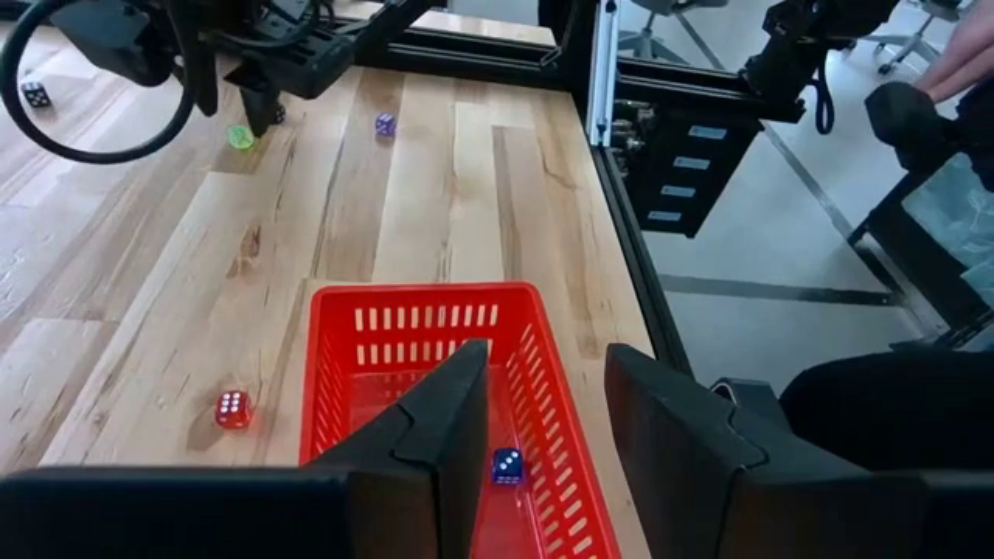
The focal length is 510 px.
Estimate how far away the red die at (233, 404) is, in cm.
24.8
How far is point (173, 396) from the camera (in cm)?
25.6
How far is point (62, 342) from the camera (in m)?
0.27
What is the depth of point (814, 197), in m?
2.22
